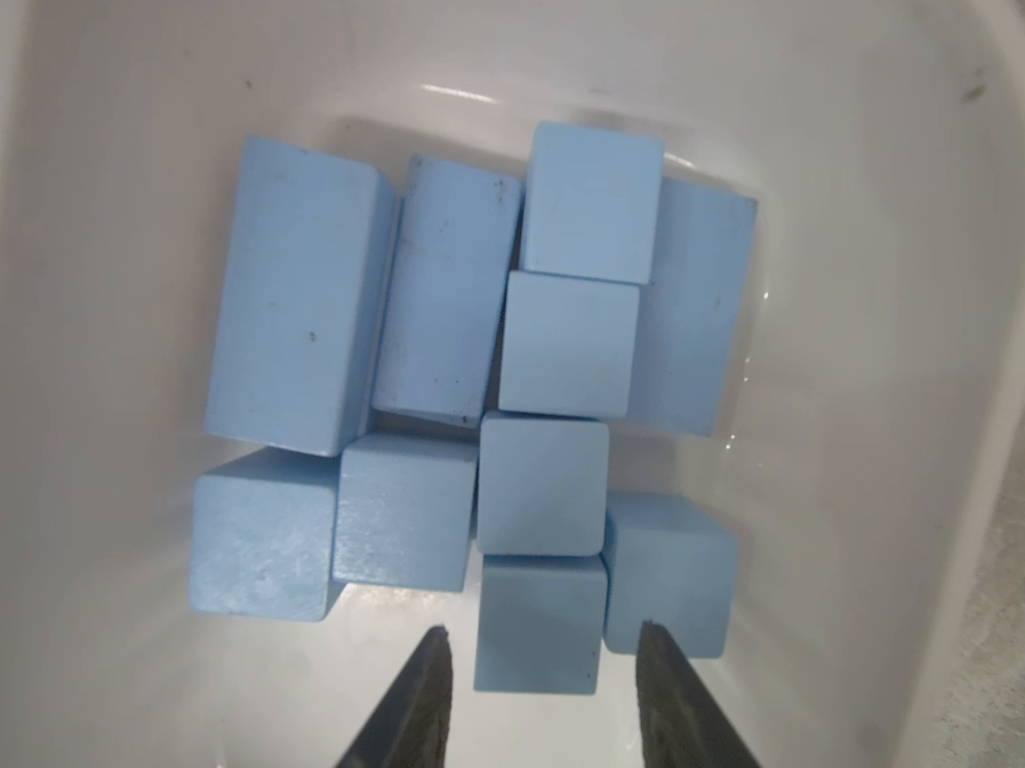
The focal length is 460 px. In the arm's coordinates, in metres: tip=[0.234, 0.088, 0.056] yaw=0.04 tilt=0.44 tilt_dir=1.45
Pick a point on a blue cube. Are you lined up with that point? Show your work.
Blue cube: at (535, 623)
Spot straight below the gripper: (543, 613)
Gap right in the picture ≈ -0.002 m
Gap up in the picture ≈ -0.002 m
Picture right, in the arm's axes = (cos(yaw), sin(yaw)) = (cos(0.04), sin(0.04)) = (0.999, 0.040)
Picture up, in the arm's axes = (-sin(yaw), cos(yaw)) = (-0.040, 0.999)
Move = gap right × picture right + gap up × picture up = -0.002 × (0.999, 0.040) + (-0.002) × (-0.040, 0.999) = (-0.002, -0.002) m
Goal = tip + move = (0.234, 0.088) + (-0.002, -0.002) = (0.232, 0.086) m
Length of the move = √((-0.002)² + (-0.002)²) = 0.003 m
Lined up (within 0.02 m)? 0.003 < 0.02, so yes
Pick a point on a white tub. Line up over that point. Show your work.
White tub: at (123, 60)
Spot straight below the gripper: (543, 613)
Gap right in the picture ≈ -0.071 m
Gap up in the picture ≈ 0.102 m
Picture right, in the arm's axes = (cos(yaw), sin(yaw)) = (cos(0.04), sin(0.04)) = (0.999, 0.040)
Picture up, in the arm's axes = (-sin(yaw), cos(yaw)) = (-0.040, 0.999)
Move = gap right × picture right + gap up × picture up = -0.071 × (0.999, 0.040) + 0.102 × (-0.040, 0.999) = (-0.075, 0.099) m
Goal = tip + move = (0.234, 0.088) + (-0.075, 0.099) = (0.159, 0.187) m
Length of the move = √((-0.075)² + 0.099²) = 0.124 m
Already lined up (within 0.02 m)? 0.124 ≥ 0.02, so no
